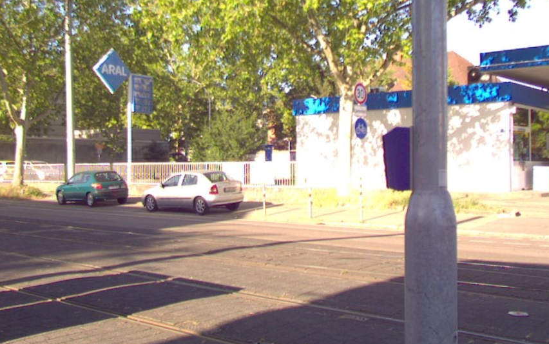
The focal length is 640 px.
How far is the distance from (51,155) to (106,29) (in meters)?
19.6

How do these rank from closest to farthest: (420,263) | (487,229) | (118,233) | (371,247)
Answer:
(420,263) → (371,247) → (118,233) → (487,229)

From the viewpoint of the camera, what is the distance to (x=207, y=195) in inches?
823

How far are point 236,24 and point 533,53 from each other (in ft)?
34.1

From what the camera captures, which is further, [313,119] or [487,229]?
[313,119]

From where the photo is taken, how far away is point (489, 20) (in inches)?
805

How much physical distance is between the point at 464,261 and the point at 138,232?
7.04 m

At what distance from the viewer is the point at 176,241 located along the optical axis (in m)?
11.9

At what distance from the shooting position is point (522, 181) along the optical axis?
23.8 m

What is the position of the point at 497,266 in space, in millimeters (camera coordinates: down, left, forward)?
(1227, -2973, 8708)

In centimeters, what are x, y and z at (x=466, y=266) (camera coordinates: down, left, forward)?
(123, -257, 876)

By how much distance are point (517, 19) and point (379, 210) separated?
7.43 m

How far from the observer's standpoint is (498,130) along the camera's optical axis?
75.8 feet

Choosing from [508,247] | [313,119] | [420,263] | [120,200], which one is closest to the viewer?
[420,263]

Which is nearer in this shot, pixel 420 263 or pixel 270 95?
pixel 420 263

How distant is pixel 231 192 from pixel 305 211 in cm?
256

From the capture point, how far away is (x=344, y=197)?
70.2ft

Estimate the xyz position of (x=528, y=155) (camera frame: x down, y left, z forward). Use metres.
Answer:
(-0.65, -9.79, 25.13)

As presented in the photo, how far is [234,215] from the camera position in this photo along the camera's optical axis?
2112cm

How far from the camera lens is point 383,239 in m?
13.2

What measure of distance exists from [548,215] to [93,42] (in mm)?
22391

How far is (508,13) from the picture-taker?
20818mm

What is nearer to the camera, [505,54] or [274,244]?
[274,244]
